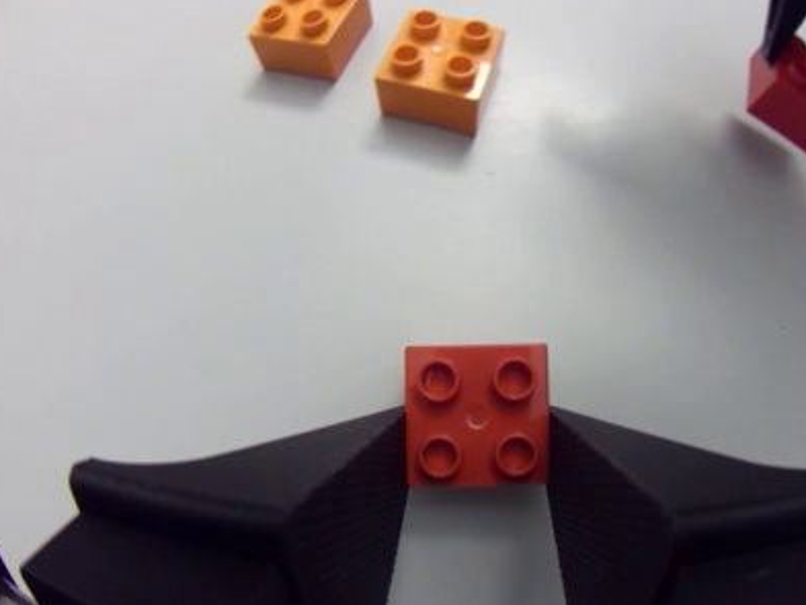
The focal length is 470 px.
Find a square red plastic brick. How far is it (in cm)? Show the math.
Location: (476, 386)
Edges: (476, 347), (476, 487)
Apparent size = 487 - 347 = 140 px
True size: about 2.9 cm
Depth = focal length * true size / apparent size = 470 * 2.9 / 140 = 9.7 cm
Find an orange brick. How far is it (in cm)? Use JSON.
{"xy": [439, 62], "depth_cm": 12.2}
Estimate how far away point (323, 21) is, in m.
0.121
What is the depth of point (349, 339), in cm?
12.1
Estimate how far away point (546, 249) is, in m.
0.130
